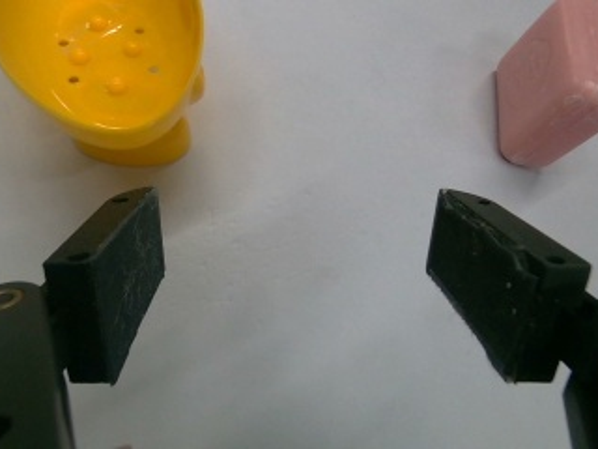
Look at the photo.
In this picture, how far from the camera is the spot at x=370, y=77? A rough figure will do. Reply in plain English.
0.23 metres.
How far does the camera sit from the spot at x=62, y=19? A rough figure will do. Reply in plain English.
Maybe 0.15 metres.
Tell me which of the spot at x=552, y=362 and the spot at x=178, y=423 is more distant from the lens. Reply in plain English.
Farther: the spot at x=178, y=423
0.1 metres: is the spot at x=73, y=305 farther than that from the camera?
No.
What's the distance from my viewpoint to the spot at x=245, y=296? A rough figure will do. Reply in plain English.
About 0.16 metres from the camera.
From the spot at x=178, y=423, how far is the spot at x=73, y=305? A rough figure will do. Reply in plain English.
That's roughly 0.08 metres.
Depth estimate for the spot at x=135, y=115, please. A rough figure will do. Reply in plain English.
Depth: 0.14 metres.
